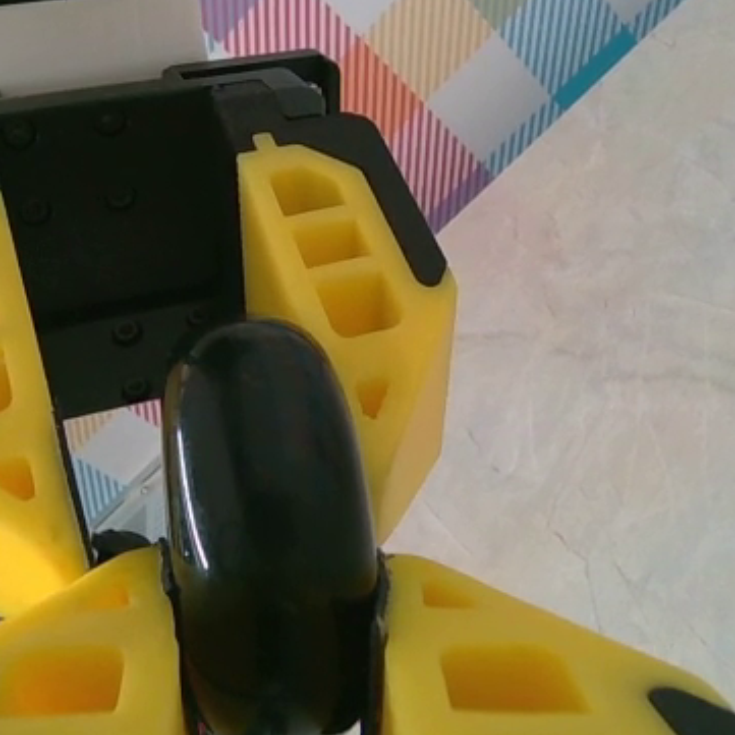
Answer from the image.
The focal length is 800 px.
Question: Should the arm shift up or down, in the image from its camera, to be aimed at the black case at (269, 463)? Answer in JSON.
Answer: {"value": "up"}

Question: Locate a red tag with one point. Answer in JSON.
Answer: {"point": null}

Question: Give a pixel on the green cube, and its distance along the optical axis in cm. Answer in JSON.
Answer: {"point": null, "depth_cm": null}

